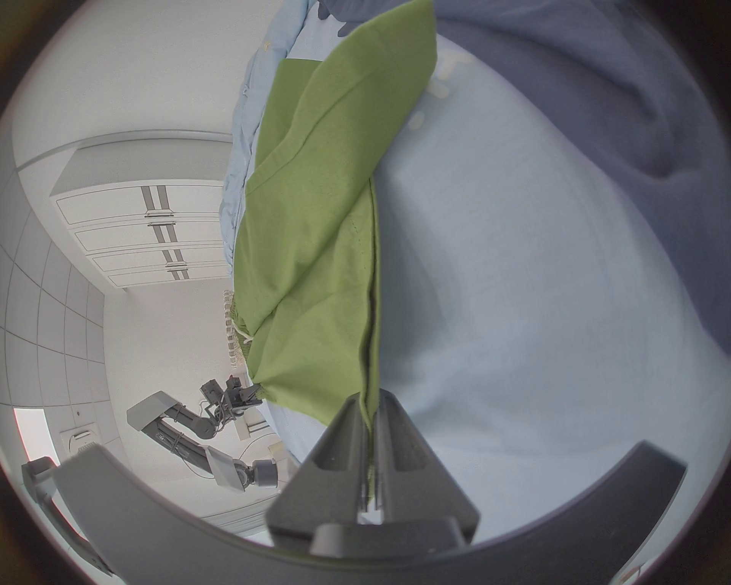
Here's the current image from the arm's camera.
Need depth of pixel (419, 361) from the camera.
A. 3.8 inches
B. 5.8 inches
Answer: A. 3.8 inches
Which is closer to the camera if you compare pixel (257, 435) and pixel (460, 141)?
A. pixel (257, 435)
B. pixel (460, 141)
Answer: B. pixel (460, 141)
What is the distance between the camera and pixel (189, 239)?
A. 153.4 inches
B. 108.2 inches
C. 76.3 inches
D. 53.8 inches
Answer: D. 53.8 inches
Of pixel (401, 348) and pixel (301, 298), which is a longer way from the camera?
A. pixel (301, 298)
B. pixel (401, 348)
Answer: A. pixel (301, 298)
7 inches: is pixel (475, 436) farther than that from the camera?
A. No
B. Yes
Answer: A. No
